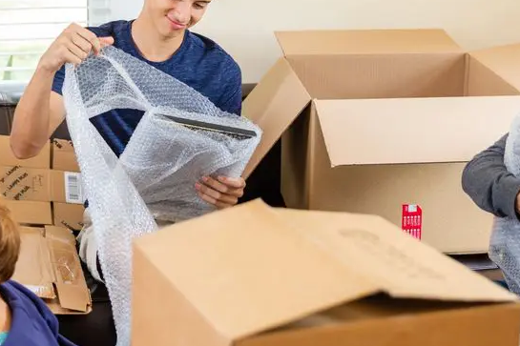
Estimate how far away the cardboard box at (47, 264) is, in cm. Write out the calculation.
Edge pixels: (57, 226), (57, 314)
Real size ≈ 21.2 cm
Size in pixels = 314 - 226 = 88 px
Focal length ≈ 1050 px
Depth = focal length × real size / size in pixels = 1050 × 21.2 / 88 = 253.0 cm
